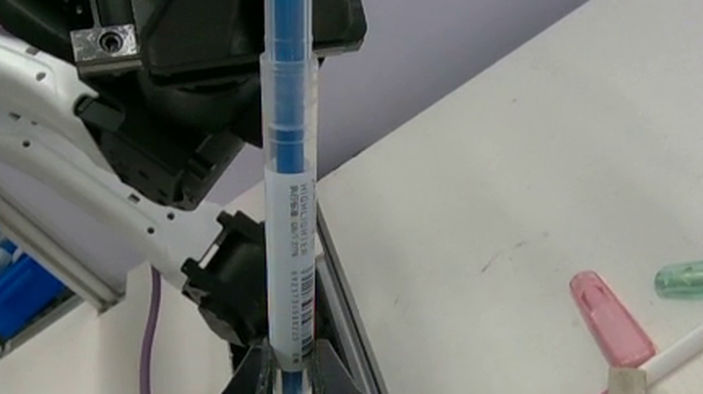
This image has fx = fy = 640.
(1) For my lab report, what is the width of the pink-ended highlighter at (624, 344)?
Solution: 2.6 cm
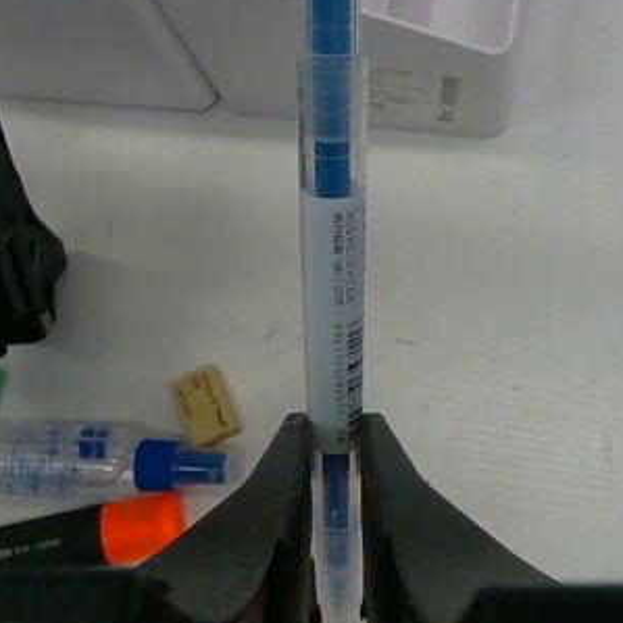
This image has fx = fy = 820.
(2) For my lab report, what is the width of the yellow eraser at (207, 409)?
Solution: 2.4 cm
